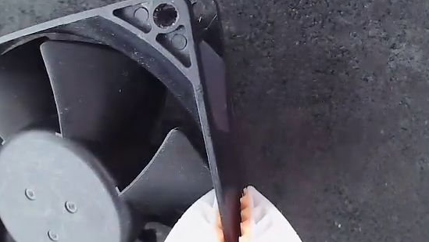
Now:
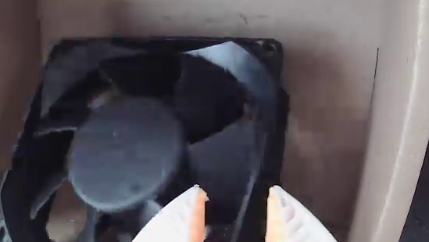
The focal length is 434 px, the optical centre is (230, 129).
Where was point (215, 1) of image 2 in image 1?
out of view
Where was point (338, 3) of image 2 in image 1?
out of view
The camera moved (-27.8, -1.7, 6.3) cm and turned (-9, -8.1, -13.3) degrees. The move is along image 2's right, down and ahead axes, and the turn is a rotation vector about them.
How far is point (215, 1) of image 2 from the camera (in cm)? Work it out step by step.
Match in image 1: out of view, so can't triangulate
Depth by eye ≈ 16.8 cm
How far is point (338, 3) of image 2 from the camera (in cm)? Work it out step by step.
Match in image 1: out of view, so can't triangulate
Depth by eye ≈ 15.3 cm
